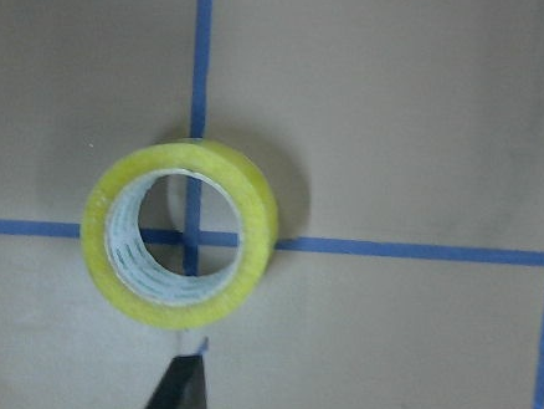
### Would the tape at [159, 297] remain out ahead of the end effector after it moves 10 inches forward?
no

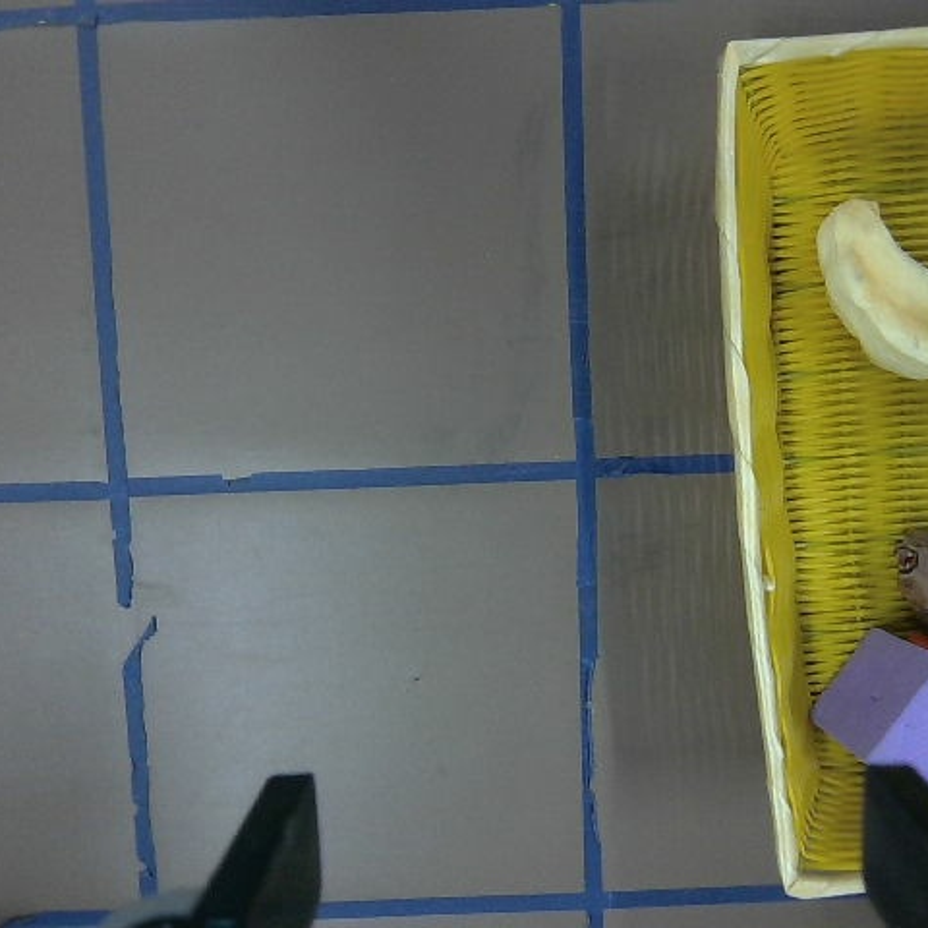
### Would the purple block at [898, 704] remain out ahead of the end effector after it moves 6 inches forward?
yes

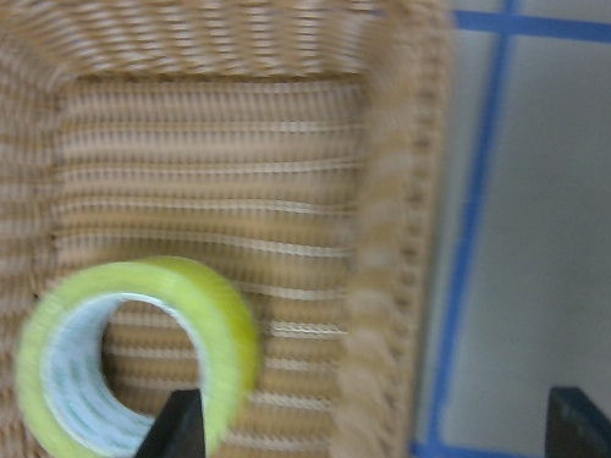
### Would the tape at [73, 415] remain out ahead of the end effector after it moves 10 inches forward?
no

